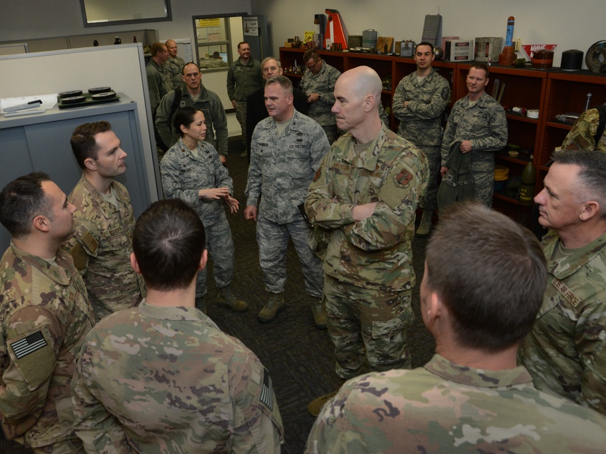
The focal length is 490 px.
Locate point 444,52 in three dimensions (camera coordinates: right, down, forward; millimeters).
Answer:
(1416, -1741, 4938)

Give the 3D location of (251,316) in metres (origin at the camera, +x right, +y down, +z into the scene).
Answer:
(-0.38, 0.67, 3.67)

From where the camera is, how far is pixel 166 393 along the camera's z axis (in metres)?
1.24

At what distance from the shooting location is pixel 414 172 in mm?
2156

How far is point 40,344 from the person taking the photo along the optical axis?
5.25ft

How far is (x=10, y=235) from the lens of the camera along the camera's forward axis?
263 centimetres

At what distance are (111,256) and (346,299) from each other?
1.21 metres

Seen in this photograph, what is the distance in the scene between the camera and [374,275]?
2246mm

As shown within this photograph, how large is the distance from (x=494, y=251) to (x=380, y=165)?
1.30m

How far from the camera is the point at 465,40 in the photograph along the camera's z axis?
4952 millimetres

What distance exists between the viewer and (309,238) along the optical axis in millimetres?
2669

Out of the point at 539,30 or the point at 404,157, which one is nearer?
the point at 404,157

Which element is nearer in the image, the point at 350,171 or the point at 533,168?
the point at 350,171

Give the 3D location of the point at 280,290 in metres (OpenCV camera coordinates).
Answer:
(-0.17, 0.46, 3.61)

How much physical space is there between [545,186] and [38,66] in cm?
284

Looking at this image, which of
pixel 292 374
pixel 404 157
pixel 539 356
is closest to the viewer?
pixel 539 356

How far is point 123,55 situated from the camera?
3119mm

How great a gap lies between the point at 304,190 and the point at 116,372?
2.24 metres

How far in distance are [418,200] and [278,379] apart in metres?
1.47

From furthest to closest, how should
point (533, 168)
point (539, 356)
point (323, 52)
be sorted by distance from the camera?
point (323, 52), point (533, 168), point (539, 356)

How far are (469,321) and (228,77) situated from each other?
709cm

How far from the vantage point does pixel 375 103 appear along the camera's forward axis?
225 cm
